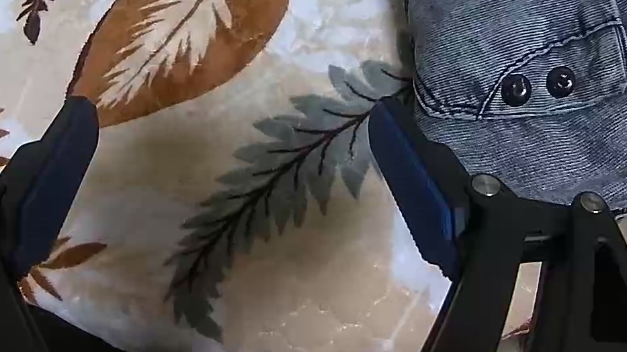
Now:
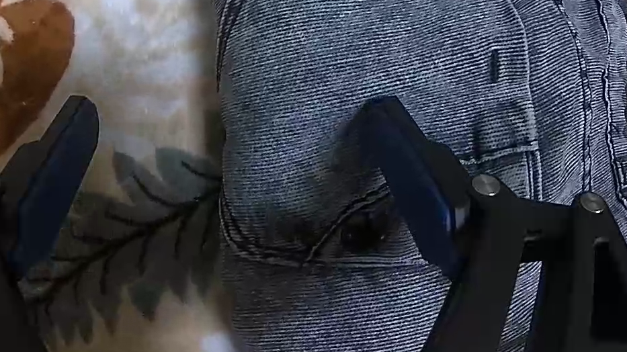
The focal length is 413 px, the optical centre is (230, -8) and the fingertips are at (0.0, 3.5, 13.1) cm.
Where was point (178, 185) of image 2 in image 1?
[379, 85]
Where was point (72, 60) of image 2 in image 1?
[290, 7]
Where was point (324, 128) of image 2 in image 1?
[483, 15]
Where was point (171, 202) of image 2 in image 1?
[375, 98]
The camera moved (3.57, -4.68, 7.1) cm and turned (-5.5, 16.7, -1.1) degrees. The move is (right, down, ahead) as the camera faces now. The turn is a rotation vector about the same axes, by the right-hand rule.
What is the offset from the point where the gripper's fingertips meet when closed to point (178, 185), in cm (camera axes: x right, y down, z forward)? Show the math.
In image 1: (379, 85)
Lens distortion: significant, but it mostly cancels in the depth
With the camera's turn undone = (379, 85) rotated by (5.5, -16.7, 1.1) degrees = (250, 41)
Parallax in y = 41 - 185 = -144 px
Pixels from centre = 41 - (-8) = 49 px
Depth = (focal length * move down - pixels from centre * move ahead) / parallax = (413 * (-4.68) - 49 * 7.1) / (-144) = (-1932.84 - 347.9) / (-144) = -2280.74 / (-144) = 15.8 cm
Right of the camera ~ -2.2 cm
Down from the camera ~ 8.1 cm
Offset = (right, down, depth) - fingertips = (-2.2, 8.1, 15.8) - (0.0, 3.5, 13.1) = (-2.2, 4.6, 2.7) cm
Between the fingers? no
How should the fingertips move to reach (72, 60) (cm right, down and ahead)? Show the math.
In image 1: (290, 7)
Lens distortion: too large to triangulate
Depth by eye ~ 17.8 cm
Right of the camera ~ -7.3 cm
Down from the camera ~ 3.2 cm
Offset = (right, down, depth) - fingertips = (-7.3, 3.2, 17.8) - (0.0, 3.5, 13.1) = (-7.3, -0.3, 4.7) cm
Between the fingers? no
